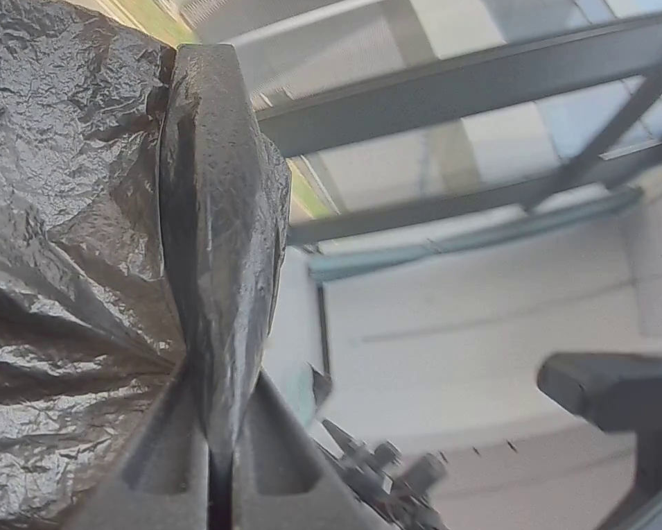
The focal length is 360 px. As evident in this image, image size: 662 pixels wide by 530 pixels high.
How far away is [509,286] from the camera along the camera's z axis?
325.3 centimetres

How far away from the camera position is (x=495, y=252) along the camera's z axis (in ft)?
10.828

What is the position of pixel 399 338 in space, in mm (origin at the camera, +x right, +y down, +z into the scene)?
(607, 640, 3324)

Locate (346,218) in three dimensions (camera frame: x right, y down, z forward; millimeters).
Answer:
(107, -302, 2465)

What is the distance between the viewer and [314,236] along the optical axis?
2.527 m

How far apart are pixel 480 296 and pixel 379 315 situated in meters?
0.888

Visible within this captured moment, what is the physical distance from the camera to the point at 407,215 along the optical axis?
2.425 meters

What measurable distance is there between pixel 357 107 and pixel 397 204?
4.619 feet

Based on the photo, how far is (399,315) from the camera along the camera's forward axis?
335.4cm

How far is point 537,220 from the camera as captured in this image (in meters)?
3.025

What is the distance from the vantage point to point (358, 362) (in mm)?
3328

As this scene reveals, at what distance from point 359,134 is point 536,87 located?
0.536 m

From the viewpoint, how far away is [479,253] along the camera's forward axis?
3318mm

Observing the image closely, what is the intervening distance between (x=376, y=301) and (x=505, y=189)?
1.491 m

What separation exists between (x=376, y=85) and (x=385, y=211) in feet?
4.735

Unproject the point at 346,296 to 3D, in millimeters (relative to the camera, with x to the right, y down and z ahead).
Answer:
(141, 286, 3420)

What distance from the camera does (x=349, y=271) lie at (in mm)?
3202
